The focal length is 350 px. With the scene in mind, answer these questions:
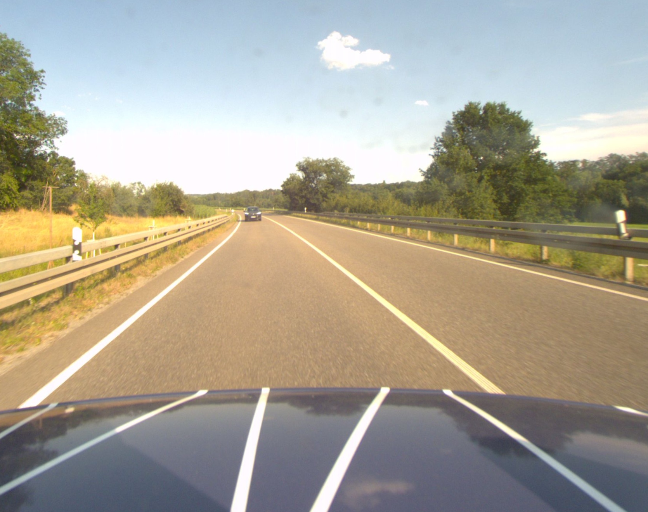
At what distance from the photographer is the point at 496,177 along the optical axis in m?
54.7

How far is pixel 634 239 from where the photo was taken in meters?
7.57

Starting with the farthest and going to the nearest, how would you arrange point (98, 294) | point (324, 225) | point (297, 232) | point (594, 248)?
point (324, 225) → point (297, 232) → point (594, 248) → point (98, 294)

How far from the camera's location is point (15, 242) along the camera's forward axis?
23.5 metres

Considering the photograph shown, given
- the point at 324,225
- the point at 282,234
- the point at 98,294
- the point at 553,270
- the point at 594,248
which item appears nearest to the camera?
the point at 98,294

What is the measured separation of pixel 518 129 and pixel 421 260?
4833cm

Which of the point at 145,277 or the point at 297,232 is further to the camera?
the point at 297,232

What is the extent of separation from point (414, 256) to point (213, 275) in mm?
6145

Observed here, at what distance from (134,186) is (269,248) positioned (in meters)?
60.3

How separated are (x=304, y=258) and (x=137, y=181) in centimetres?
6360

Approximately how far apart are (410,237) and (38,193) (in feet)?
165

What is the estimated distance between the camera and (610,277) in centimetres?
844

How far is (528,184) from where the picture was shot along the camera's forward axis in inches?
1997

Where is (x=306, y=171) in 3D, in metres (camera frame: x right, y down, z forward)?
(-3.19, -13.57, 55.97)

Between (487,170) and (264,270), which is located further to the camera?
(487,170)

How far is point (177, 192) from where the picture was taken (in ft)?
191

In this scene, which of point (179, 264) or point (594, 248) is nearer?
point (594, 248)

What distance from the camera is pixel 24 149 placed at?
4199cm

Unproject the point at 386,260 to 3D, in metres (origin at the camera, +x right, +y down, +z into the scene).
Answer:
(1.67, 0.08, 10.78)

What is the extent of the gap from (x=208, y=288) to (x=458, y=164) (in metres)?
34.9

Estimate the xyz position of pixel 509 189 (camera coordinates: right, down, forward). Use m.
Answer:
(23.77, -9.14, 50.67)

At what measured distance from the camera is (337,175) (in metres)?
53.1

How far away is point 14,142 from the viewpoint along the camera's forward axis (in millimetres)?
39490
